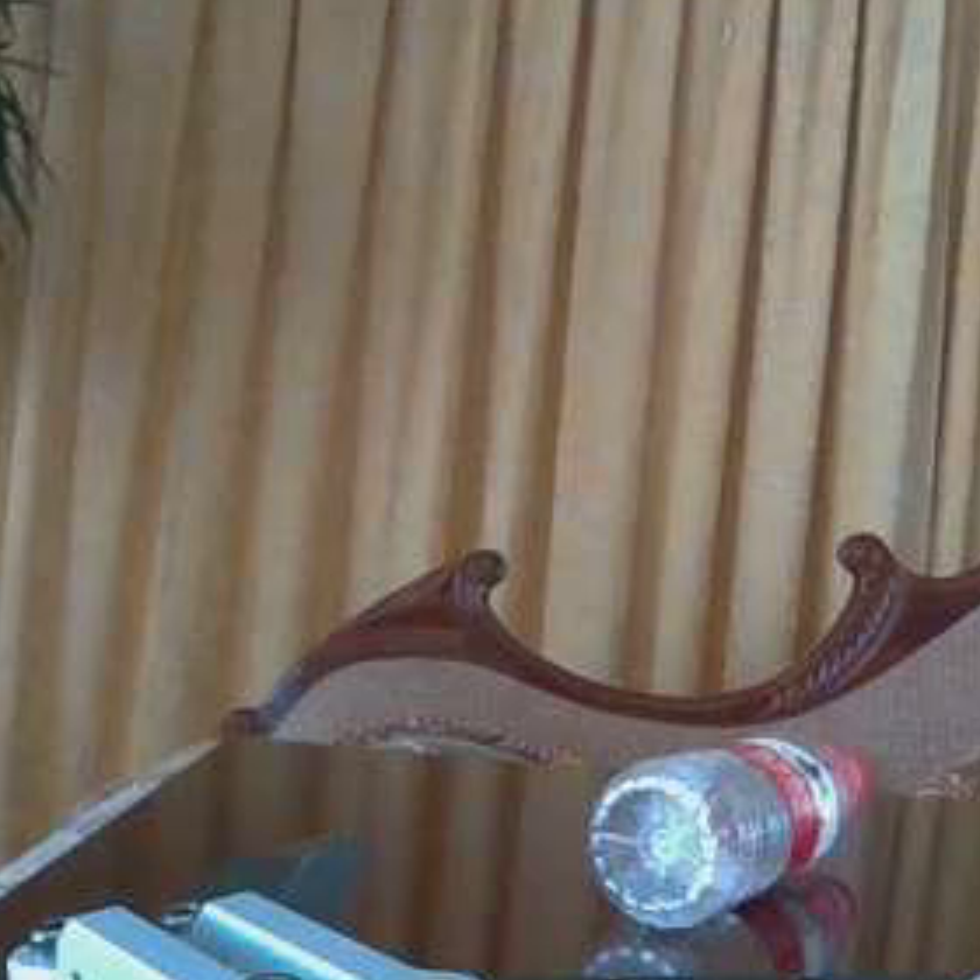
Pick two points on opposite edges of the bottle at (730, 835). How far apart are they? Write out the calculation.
Real span ≈ 5.7 cm
Opposite edges: (713, 749), (743, 897)
Span in the image = √((743 - 713)² + (897 - 749)²) = 151 px
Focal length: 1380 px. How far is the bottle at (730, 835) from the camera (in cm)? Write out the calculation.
Distance = focal length · real span / span in the image = 1380 · 5.7 / 151 = 52.1 cm
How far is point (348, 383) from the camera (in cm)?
251.0
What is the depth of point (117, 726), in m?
2.50
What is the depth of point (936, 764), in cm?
191.7
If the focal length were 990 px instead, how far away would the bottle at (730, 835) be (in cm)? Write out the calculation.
Distance = focal length · real span / span in the image = 990 · 5.7 / 151 = 37.4 cm
